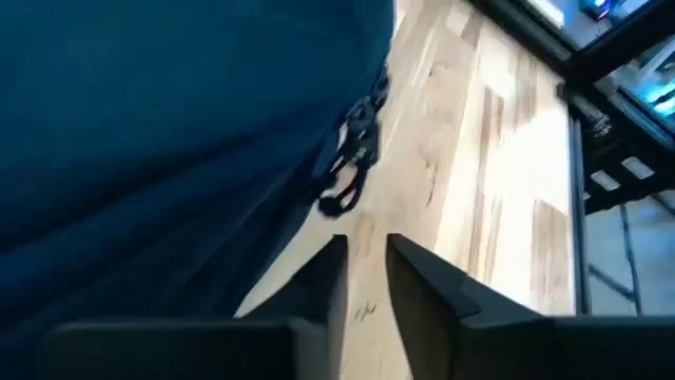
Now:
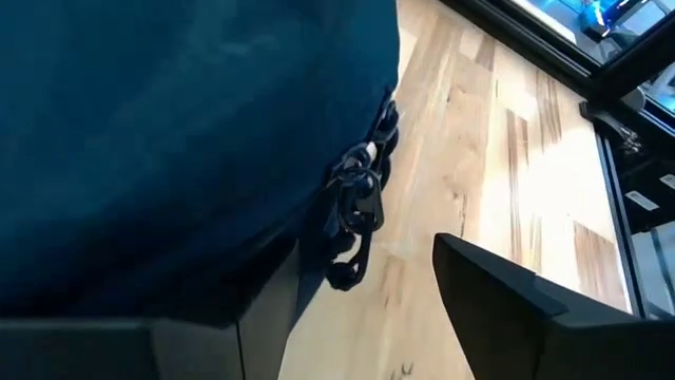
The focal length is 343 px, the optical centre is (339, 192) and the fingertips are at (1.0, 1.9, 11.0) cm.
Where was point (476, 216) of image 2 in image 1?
[444, 186]
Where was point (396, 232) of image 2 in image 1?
[370, 194]
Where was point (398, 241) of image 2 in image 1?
[371, 201]
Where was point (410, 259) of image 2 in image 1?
[381, 217]
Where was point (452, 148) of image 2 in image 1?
[429, 120]
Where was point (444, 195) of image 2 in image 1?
[417, 164]
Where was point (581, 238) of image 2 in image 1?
[539, 214]
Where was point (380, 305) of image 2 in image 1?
[351, 254]
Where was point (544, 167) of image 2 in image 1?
[514, 146]
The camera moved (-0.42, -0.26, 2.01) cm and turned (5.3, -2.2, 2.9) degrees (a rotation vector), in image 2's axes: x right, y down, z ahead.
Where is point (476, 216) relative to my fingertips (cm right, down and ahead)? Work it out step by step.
Same point in image 1: (444, 186)
Lens distortion: small
With the camera's turn undone = (444, 186) rotated by (-5.3, 2.2, -2.9) degrees = (459, 212)
Shift in x = 459 − 476 = -17 px
Pixels from centre = 459 − 339 = 120 px
Depth = (focal length × move right − pixels from centre × move ahead) ÷ shift = (343 × (-0.42) − 120 × 2.01) ÷ (-17) = (-144.06 − 241.2) ÷ (-17) = -385.26 ÷ (-17) = 22.7 cm
Right of the camera = (x − centre x) × depth ÷ focal length = (476 − 339) × 22.7 ÷ 343 = 9.1 cm
Down from the camera = (y − centre y) × depth ÷ focal length = (216 − 192) × 22.7 ÷ 343 = 1.6 cm
From the fingertips = (right, down, depth) − fingertips = (9.1, 1.6, 22.7) − (1.0, 1.9, 11.0) = (8.1, -0.3, 11.7) cm
Between the fingers? no
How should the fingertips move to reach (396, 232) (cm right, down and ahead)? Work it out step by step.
Same point in image 1: (370, 194)
Lens distortion: small, but there's too little parallax to triangulate reliably
Estimated depth ≈ 20.0 cm
Right of the camera = (x − centre x) × depth ÷ focal length = (396 − 339) × 20.0 ÷ 343 = 3.3 cm
Down from the camera = (y − centre y) × depth ÷ focal length = (232 − 192) × 20.0 ÷ 343 = 2.3 cm
From the fingertips = (right, down, depth) − fingertips = (3.3, 2.3, 20.0) − (1.0, 1.9, 11.0) = (2.3, 0.4, 9.0) cm
Between the fingers? no
